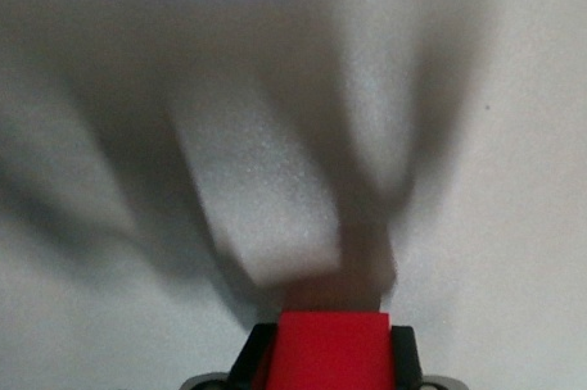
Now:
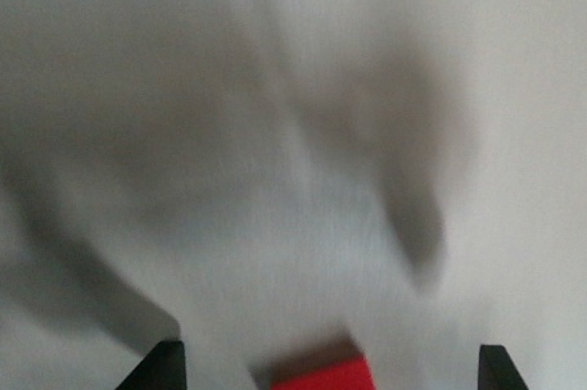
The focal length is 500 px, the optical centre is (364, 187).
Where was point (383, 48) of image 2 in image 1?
[483, 23]
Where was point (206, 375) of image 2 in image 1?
[214, 321]
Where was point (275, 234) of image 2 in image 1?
[318, 197]
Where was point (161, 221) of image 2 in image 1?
[203, 166]
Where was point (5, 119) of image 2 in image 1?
[55, 29]
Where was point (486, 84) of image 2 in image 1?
[574, 80]
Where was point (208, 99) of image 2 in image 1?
[283, 46]
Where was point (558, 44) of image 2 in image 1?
out of view
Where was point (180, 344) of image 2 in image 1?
on the gripper
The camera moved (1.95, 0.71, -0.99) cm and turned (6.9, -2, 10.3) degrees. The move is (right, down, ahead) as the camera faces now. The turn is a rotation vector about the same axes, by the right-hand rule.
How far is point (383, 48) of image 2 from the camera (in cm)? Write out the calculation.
In image 1: (483, 23)
Lens distortion: small
Without the rotation = (483, 23) rotated by (-6.9, 2, -10.3) degrees = (472, 67)
Disparity in x = 472 - 383 = 89 px
Pixels from centre = 472 - 364 = 108 px
Depth = (focal length * move right - pixels from centre * move ahead) / disparity = (500 * 1.95 - 108 * (-0.99)) / 89 = (975 - (-106.92)) / 89 = 1081.92 / 89 = 12.2 cm
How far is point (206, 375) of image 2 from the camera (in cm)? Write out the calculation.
In image 1: (214, 321)
Lens distortion: small
Without the rotation = (214, 321) rotated by (-6.9, 2, -10.3) degrees = (259, 411)
Disparity in x = 259 - 206 = 53 px
Pixels from centre = 259 - 364 = -105 px
Depth = (focal length * move right - pixels from centre * move ahead) / disparity = (500 * 1.95 - (-105) * (-0.99)) / 53 = (975 - 103.95) / 53 = 871.05 / 53 = 16.4 cm
